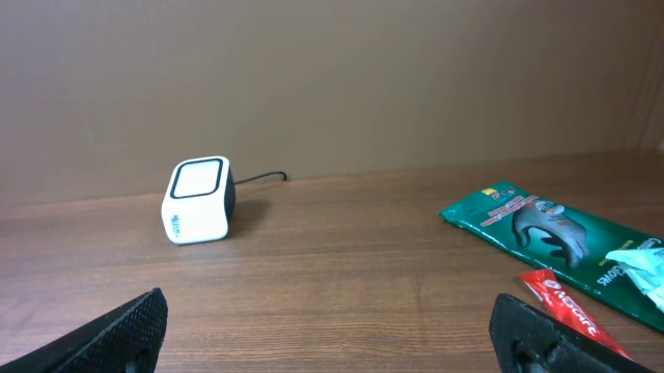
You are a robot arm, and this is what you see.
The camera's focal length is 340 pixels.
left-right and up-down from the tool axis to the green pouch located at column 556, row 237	right 257 mm, down 141 mm
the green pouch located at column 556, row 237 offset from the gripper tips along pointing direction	251 mm
